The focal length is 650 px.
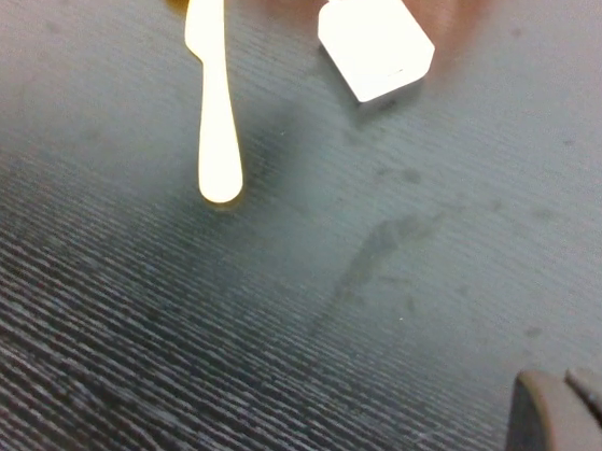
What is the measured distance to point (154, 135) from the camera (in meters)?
0.369

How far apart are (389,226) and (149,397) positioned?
15.0 centimetres

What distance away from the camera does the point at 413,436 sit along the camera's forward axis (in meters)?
0.305

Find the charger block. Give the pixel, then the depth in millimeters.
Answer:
[376,41], 368 millimeters

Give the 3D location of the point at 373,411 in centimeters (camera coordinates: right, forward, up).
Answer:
(3.4, 30.9, -8.9)

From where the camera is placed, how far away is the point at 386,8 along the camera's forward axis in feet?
1.229

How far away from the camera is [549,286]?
0.336 m

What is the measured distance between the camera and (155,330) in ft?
1.061

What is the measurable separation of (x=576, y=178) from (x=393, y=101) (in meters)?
0.110

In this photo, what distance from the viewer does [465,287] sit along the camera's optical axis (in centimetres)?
33.5

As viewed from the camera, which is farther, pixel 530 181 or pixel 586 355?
pixel 530 181

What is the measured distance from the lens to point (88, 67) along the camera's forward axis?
1.273 ft

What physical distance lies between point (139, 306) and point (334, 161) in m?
0.131

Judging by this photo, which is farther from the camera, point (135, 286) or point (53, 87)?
point (53, 87)

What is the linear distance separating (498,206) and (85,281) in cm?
22.1

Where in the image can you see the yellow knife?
(212, 90)

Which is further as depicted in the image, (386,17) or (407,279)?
(386,17)

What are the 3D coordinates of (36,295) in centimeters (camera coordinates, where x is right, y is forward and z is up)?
(-13.3, 33.0, -3.5)

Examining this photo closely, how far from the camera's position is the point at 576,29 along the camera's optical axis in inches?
16.01
